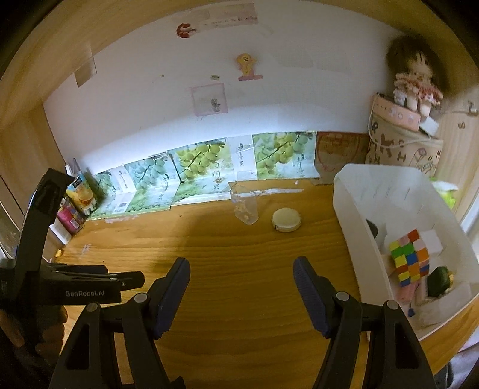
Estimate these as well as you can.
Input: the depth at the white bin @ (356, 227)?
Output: That's 23.1 centimetres.
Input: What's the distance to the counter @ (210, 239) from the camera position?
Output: I'd estimate 33.5 centimetres.
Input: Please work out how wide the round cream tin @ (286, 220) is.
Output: 5.4 centimetres, roughly.
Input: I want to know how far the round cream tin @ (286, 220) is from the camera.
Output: 32.3 centimetres or so.
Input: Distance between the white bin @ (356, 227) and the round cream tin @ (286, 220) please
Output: Close to 12.7 centimetres.
